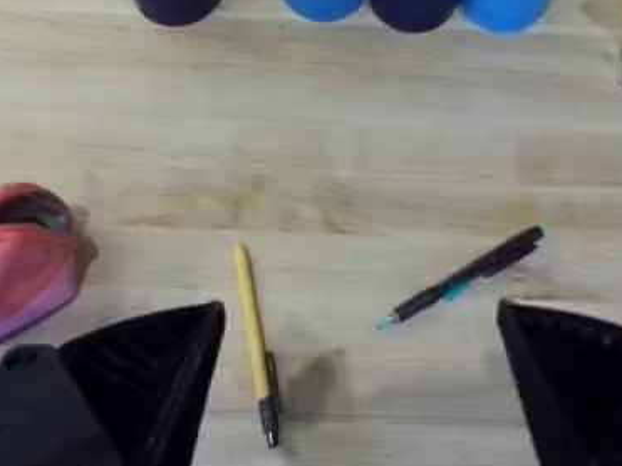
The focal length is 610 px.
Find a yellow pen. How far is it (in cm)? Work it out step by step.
Pixel: (265, 381)
Endpoints: (242, 244), (275, 446)
Size in pixels = √((275 − 242)² + (446 − 244)²) = 205 px
Physical size ≈ 14.5 cm
Depth = focal length × physical size ÷ size in pixels = 610 × 14.5 ÷ 205 = 43.1 cm
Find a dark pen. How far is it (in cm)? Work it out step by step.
Pixel: (507, 253)
Endpoints: (380, 330), (543, 231)
Size in pixels = √((543 − 380)² + (330 − 231)²) = 191 px
Physical size ≈ 14.2 cm
Depth = focal length × physical size ÷ size in pixels = 610 × 14.2 ÷ 191 = 45.4 cm
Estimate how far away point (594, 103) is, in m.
0.496
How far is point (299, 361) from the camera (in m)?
0.435
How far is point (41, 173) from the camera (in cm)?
46.6
